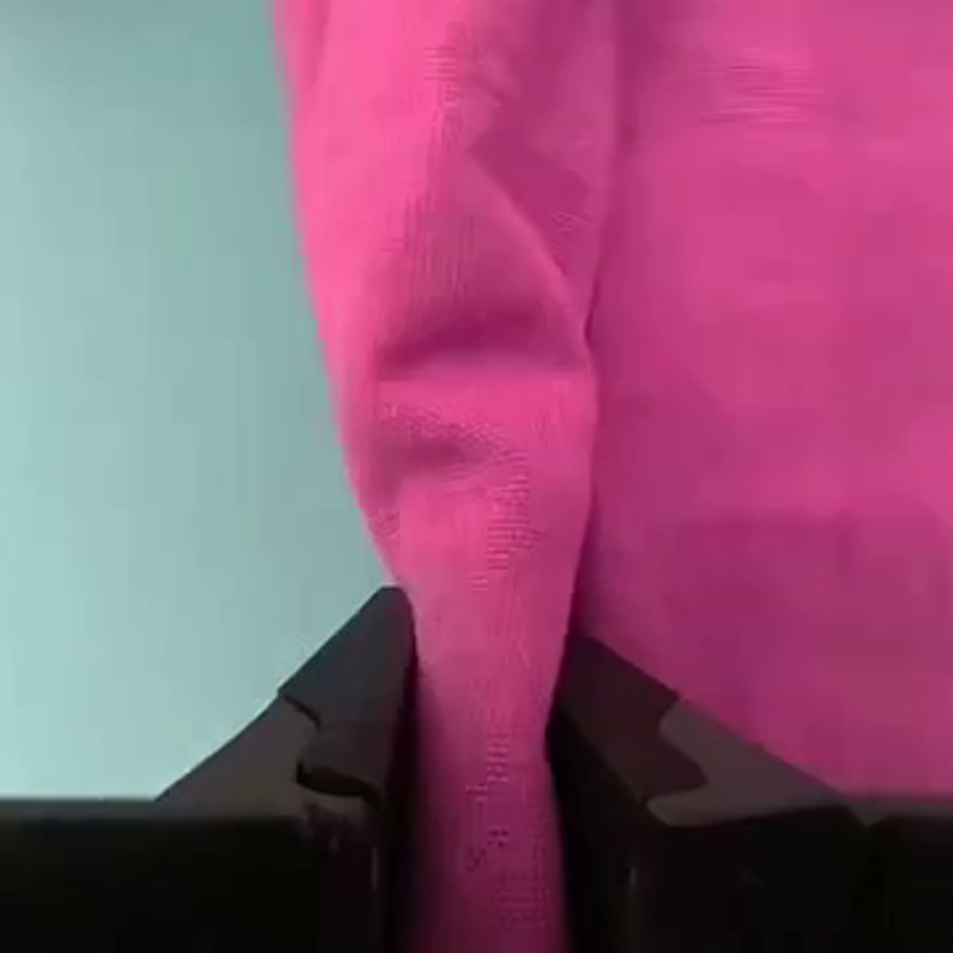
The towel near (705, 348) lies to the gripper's right.
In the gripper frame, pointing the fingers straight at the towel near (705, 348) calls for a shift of 0.036 meters to the right and 0.031 meters up.
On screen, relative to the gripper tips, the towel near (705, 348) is higher.
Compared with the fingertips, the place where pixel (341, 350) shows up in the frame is higher.
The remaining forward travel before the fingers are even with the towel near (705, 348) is 0.023 meters.
